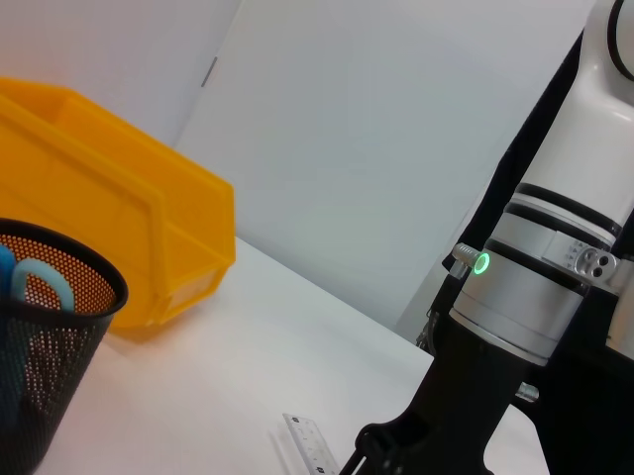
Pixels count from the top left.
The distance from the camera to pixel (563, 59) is 75.7 cm.
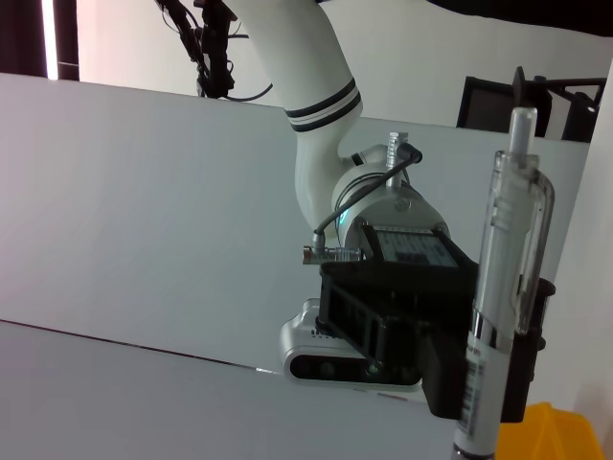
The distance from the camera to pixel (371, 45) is 232.4 cm.
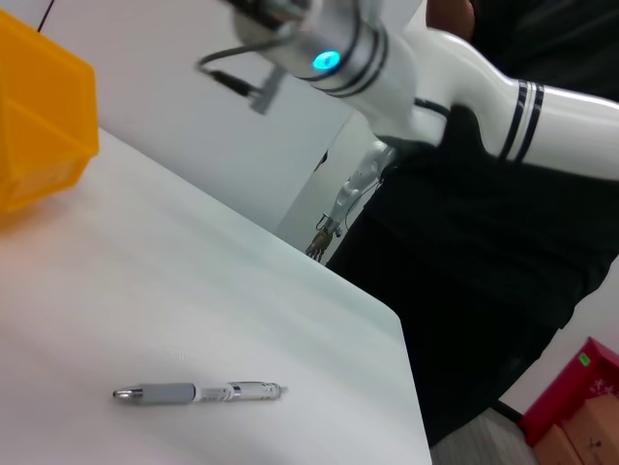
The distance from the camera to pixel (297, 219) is 262.2 cm.
